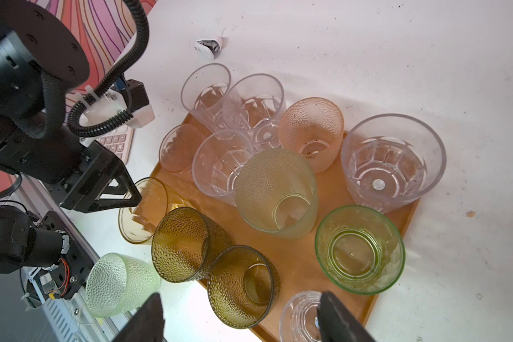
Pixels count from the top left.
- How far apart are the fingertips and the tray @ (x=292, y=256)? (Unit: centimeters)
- Roughly 23.2 centimeters.
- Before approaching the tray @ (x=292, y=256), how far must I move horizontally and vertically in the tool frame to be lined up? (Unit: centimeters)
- Right 7.5 centimeters / down 14.6 centimeters.
